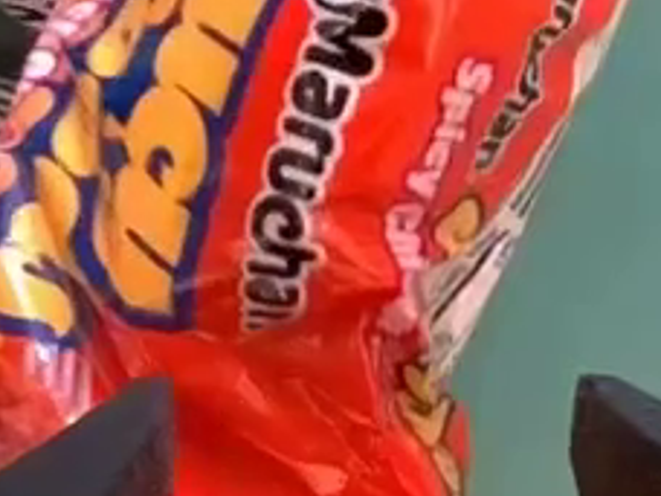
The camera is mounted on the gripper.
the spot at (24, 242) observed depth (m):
0.14
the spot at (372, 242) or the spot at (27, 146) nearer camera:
spot at (372, 242)
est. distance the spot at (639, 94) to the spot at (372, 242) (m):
0.05
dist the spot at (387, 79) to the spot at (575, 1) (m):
0.03
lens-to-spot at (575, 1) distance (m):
0.12
